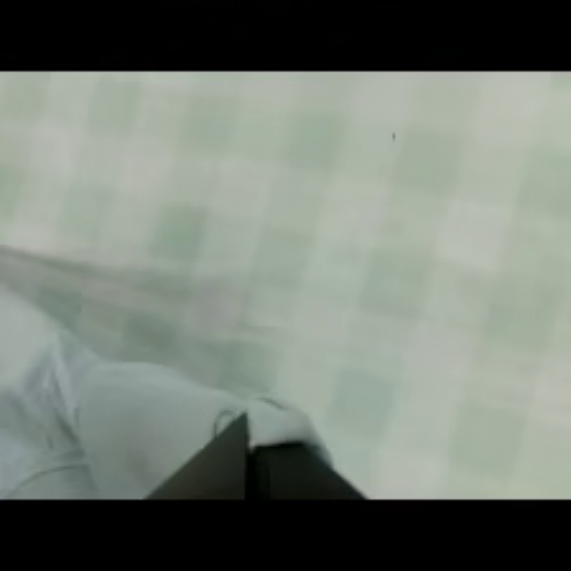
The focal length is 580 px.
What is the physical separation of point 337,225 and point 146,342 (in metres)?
0.158

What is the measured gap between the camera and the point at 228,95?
0.426m

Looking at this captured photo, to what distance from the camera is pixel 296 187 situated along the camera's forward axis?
1.330 feet

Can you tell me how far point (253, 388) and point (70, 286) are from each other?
0.162 metres

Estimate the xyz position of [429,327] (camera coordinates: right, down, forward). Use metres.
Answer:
(0.117, 0.006, 0.375)

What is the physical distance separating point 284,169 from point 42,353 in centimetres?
22.2

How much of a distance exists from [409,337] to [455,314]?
3.2 cm

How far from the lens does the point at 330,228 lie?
1.303 feet

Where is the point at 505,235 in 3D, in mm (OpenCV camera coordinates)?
(162, -52, 369)

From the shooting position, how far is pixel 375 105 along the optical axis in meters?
0.394

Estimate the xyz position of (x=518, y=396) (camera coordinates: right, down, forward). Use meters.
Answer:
(0.166, 0.048, 0.358)

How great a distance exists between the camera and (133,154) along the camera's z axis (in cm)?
44.1

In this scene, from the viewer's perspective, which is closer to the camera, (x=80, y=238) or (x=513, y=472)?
(x=513, y=472)

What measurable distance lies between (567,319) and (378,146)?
16.1cm

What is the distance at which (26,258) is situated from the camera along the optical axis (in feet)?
1.487

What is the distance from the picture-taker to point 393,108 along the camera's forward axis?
1.282ft

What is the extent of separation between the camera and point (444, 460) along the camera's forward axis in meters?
0.365

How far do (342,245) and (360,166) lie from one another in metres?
0.055

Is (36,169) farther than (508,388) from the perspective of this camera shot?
Yes

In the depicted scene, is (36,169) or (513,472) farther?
(36,169)

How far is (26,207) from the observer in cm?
45.8
